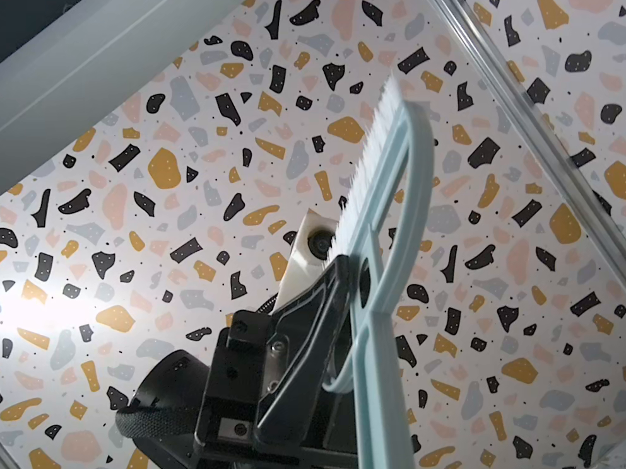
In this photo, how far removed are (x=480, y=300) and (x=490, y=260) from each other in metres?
0.068

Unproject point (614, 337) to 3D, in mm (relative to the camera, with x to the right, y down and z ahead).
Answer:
(538, 173, 710)

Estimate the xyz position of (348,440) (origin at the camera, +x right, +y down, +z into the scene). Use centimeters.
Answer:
(1.6, 8.7, 18.1)

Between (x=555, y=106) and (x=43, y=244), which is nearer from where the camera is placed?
(x=555, y=106)

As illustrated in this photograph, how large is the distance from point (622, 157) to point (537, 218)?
0.508ft

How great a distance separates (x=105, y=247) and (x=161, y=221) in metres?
0.104

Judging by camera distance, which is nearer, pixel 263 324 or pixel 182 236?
pixel 263 324

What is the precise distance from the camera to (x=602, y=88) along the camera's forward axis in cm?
58.8

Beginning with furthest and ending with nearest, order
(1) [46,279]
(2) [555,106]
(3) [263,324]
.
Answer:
(1) [46,279] → (2) [555,106] → (3) [263,324]

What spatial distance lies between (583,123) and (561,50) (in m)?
0.110

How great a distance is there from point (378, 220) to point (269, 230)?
2.001 feet

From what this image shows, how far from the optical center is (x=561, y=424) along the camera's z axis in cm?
69.8

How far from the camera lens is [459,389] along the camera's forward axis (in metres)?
0.713

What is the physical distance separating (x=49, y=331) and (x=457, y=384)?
70.9 centimetres

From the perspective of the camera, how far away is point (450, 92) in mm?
758

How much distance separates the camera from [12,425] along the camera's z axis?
0.727 metres

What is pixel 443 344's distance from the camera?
2.372 ft

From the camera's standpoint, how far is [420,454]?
2.304 feet

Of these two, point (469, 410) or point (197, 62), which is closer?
point (469, 410)

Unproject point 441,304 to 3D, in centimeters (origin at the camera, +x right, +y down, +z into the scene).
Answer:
(22.8, 11.9, 73.0)

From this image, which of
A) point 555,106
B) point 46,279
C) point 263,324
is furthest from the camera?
point 46,279

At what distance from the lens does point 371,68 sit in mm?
769

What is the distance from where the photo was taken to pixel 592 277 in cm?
72.1
